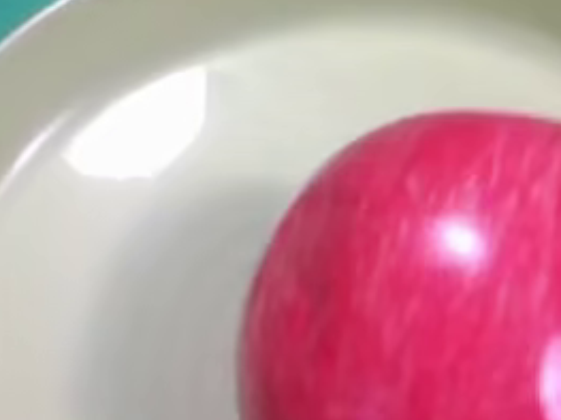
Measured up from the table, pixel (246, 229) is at 0 mm.
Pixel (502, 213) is 97 mm above the table.
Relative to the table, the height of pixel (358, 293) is 94 mm.
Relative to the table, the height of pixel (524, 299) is 98 mm.
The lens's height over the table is 205 mm.
